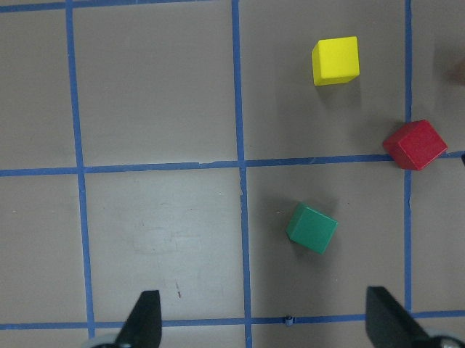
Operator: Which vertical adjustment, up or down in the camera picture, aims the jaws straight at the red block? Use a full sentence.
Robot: To face the red block head-on, the arm should shift in its camera frame up.
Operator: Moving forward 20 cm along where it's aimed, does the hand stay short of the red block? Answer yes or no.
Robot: Yes.
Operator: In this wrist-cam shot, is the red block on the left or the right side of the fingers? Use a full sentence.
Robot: Relative to the gripper, the red block is on the right.
